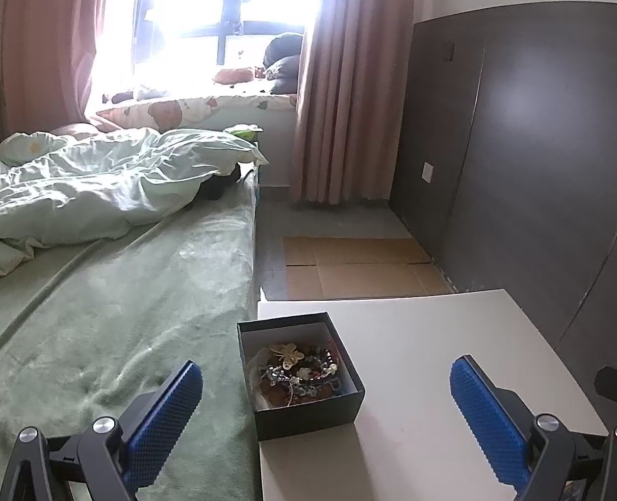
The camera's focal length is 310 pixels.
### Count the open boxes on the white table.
There is one open box on the white table.

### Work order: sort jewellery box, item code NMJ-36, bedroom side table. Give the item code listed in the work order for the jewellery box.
The item code is NMJ-36.

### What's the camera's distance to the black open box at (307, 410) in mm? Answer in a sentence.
It's 252 millimeters away.

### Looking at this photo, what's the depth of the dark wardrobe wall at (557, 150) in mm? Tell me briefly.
Depth: 651 millimeters.

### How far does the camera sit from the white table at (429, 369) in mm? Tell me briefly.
Roughly 357 millimeters.

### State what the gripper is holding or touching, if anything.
The gripper isn't holding or touching anything.

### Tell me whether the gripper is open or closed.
It is open.

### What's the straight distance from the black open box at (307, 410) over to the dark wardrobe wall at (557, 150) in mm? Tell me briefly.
921 millimeters or so.

